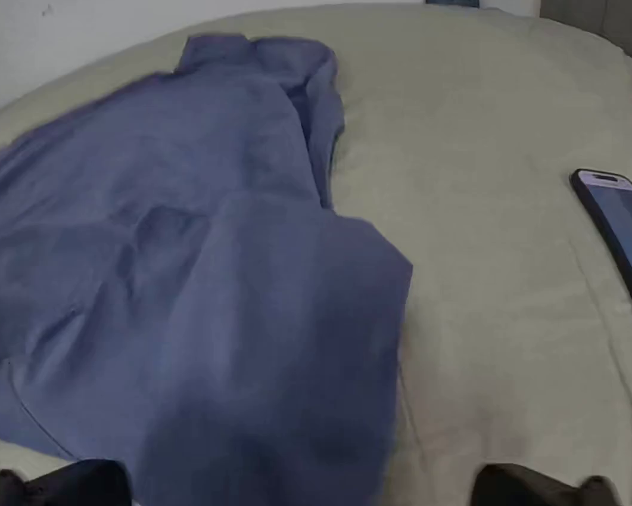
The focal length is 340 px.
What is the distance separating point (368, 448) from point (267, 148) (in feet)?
0.708

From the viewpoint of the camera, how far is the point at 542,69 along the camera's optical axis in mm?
363

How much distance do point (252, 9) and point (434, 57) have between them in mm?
771

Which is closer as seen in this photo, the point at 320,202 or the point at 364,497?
the point at 364,497

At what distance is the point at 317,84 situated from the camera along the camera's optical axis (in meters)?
0.314

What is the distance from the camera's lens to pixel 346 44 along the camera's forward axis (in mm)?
450

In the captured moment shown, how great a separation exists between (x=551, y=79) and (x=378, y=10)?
0.520m

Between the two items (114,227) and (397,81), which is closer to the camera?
(114,227)

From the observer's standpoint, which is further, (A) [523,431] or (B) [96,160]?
(B) [96,160]

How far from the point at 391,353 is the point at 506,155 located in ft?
0.649

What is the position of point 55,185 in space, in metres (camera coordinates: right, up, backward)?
(-0.266, 0.080, -0.281)

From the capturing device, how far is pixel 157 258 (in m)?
0.192

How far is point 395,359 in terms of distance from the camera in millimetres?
141

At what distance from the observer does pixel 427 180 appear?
0.737 ft

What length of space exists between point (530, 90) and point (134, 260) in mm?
426

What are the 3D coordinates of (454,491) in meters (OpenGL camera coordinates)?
(0.058, -0.094, -0.106)

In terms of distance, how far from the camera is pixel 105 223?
222mm

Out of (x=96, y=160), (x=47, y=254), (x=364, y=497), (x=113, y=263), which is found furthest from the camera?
(x=96, y=160)

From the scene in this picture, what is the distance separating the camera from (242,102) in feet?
1.013

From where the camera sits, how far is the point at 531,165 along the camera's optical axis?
23.2 cm

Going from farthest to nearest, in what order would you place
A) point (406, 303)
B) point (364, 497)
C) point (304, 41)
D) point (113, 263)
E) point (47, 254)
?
point (304, 41) > point (47, 254) > point (113, 263) > point (406, 303) > point (364, 497)

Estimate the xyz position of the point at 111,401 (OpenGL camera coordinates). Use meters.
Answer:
(-0.102, -0.070, -0.136)

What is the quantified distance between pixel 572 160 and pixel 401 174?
0.165 meters
